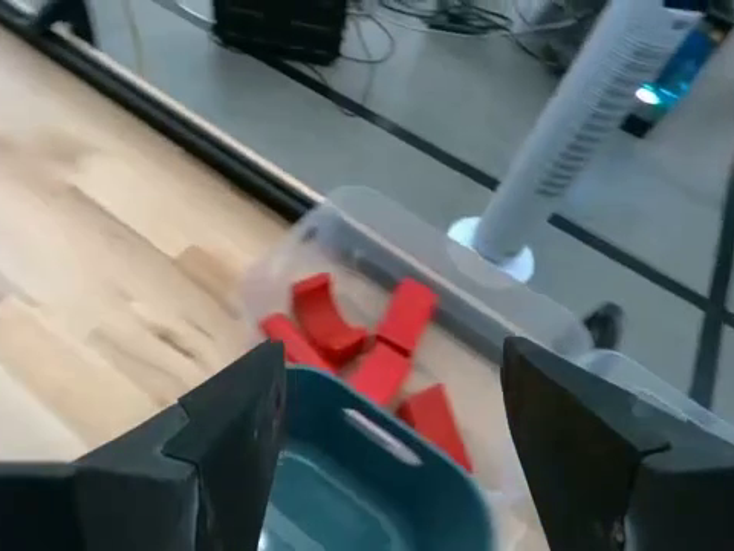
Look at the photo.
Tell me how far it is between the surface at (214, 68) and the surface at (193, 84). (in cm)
15.8 centimetres

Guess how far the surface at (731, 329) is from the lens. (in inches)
It's 69.6 inches away.

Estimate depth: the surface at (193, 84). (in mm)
1939 millimetres from the camera.

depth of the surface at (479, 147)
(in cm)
The surface at (479, 147) sits about 215.3 centimetres away.

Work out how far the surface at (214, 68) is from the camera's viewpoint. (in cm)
Its depth is about 204.0 centimetres.

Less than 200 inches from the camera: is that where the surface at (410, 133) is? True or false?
true

